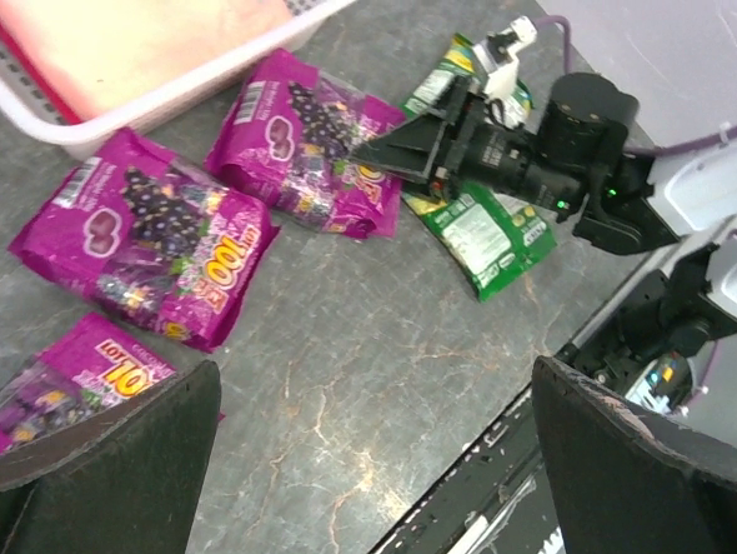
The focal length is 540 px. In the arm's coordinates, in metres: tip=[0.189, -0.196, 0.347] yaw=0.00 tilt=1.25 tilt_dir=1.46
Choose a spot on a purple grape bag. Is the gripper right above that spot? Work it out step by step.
Purple grape bag: pixel (300, 118)
Spot straight below the gripper: (251, 456)
Offset right in the picture ≈ 0.014 m
Offset up in the picture ≈ 0.286 m
Picture right, in the arm's axes = (cos(yaw), sin(yaw)) = (cos(0.00), sin(0.00)) = (1.000, 0.000)
Picture up, in the arm's axes = (-sin(yaw), cos(yaw)) = (0.000, 1.000)
Move = offset right × picture right + offset up × picture up = 0.014 × (1.000, 0.000) + 0.286 × (0.000, 1.000) = (0.014, 0.286) m
Target = tip + move = (0.189, -0.196) + (0.014, 0.286) = (0.203, 0.090) m
Distance to move = √(0.014² + 0.286²) = 0.286 m
Lined up (within 0.02 m)? 0.286 ≥ 0.02, so no
